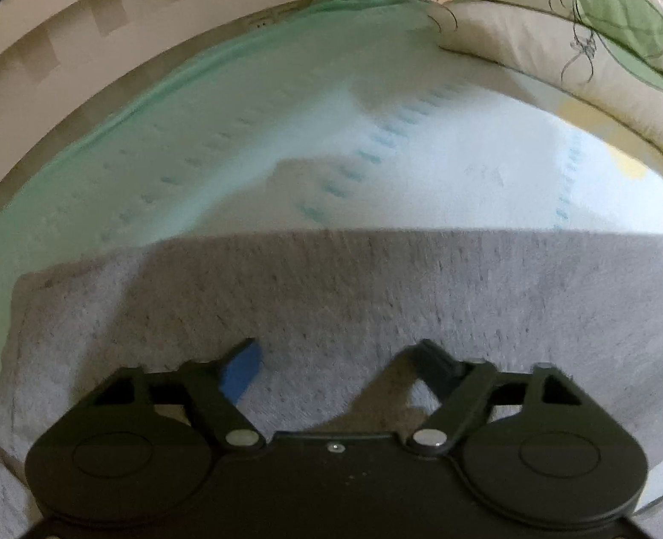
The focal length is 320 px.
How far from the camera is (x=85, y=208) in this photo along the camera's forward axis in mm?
236

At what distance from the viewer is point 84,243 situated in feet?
0.695

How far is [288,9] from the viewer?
0.491 m

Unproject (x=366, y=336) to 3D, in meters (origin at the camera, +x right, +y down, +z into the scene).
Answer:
(0.017, 0.033, 0.155)

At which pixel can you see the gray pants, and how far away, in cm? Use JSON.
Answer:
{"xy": [334, 290], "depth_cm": 17.0}

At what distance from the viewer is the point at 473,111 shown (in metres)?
0.271

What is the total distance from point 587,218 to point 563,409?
211 mm

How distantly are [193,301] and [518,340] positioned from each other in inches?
7.28

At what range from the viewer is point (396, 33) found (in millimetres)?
429

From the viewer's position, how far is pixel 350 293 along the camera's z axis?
0.169 metres

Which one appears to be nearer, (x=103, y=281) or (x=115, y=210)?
(x=103, y=281)

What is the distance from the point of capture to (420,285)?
0.171 metres

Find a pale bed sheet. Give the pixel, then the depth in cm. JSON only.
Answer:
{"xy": [377, 161], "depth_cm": 23.0}

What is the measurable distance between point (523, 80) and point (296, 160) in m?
0.356

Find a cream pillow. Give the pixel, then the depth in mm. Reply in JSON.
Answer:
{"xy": [547, 50], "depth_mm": 281}

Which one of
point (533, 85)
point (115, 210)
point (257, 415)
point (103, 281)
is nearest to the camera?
point (257, 415)

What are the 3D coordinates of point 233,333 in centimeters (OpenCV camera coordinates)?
(-5.2, 3.3, 16.0)

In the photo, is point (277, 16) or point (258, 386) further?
point (277, 16)

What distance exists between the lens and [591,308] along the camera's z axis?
0.151 metres

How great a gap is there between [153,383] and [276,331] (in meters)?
0.081
